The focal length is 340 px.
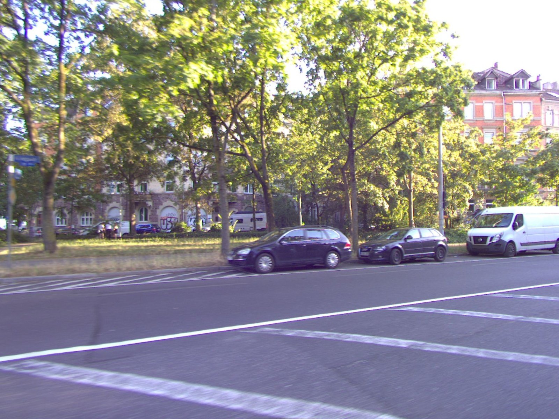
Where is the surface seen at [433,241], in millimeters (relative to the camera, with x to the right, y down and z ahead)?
(6469, 1298, 14242)

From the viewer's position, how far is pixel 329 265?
11590mm

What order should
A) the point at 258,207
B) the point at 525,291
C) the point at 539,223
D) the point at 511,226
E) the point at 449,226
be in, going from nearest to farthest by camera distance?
the point at 525,291 → the point at 511,226 → the point at 539,223 → the point at 449,226 → the point at 258,207

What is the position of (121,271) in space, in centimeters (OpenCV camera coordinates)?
(-479, 182, 1057)

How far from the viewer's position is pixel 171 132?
22023 mm

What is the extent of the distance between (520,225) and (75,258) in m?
19.3

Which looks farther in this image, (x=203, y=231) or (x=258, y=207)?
(x=258, y=207)

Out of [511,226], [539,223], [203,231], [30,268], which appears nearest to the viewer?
[30,268]

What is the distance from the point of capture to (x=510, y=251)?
17.1 meters

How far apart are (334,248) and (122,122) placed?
13142mm

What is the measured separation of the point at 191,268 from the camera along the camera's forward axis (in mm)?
11207

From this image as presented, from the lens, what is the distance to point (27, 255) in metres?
12.9

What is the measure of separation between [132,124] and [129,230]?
576 inches

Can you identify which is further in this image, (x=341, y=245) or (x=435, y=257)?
(x=435, y=257)

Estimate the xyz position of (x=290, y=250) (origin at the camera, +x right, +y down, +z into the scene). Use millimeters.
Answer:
(357, 1273, 11182)

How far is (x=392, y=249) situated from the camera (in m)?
13.2

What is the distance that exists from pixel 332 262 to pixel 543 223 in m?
13.1

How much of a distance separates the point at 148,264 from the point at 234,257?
2.92 m

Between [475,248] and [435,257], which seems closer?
[435,257]

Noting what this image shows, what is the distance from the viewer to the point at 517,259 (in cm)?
1285

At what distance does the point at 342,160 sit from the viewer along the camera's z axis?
2419 cm

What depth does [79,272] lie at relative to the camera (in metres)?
10.4

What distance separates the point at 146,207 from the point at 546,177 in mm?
41518
